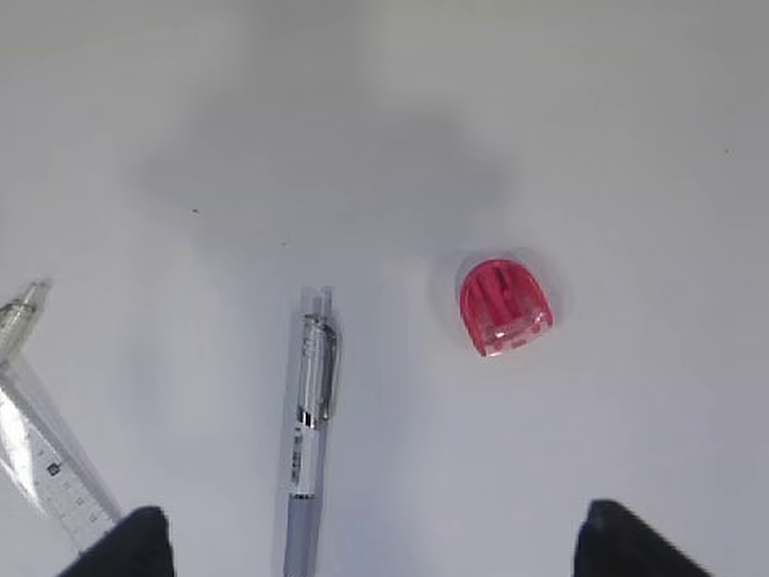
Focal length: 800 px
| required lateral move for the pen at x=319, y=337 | left |
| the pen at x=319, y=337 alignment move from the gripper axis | left by 1.8 centimeters, down by 7.0 centimeters |
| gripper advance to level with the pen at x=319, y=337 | 24.1 centimeters |
